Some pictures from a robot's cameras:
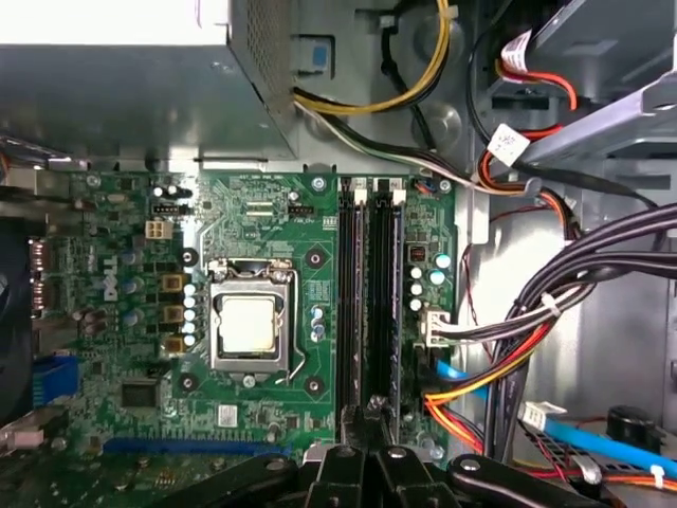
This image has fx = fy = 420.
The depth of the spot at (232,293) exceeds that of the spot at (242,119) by 7.4 cm.
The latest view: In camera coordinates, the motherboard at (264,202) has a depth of 24.5 cm.
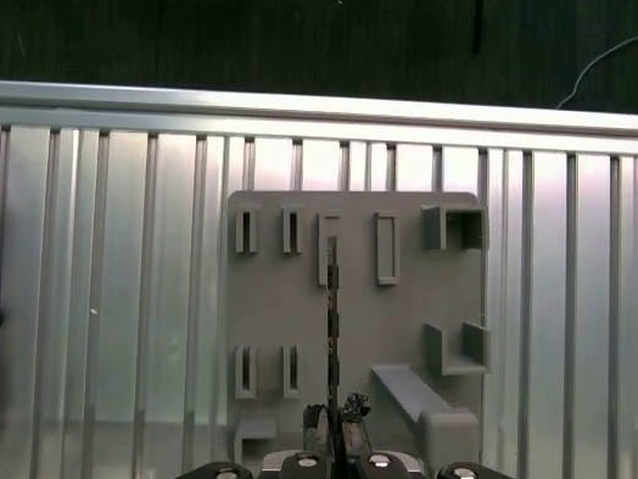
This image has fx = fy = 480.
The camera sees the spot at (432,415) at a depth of 26.3 cm.
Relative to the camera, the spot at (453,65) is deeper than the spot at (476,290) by 83.1 cm.
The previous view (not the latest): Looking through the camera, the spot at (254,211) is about 24.5 cm away.
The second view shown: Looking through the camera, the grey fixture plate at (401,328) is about 39.6 cm away.
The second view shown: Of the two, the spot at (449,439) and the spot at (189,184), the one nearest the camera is the spot at (449,439).
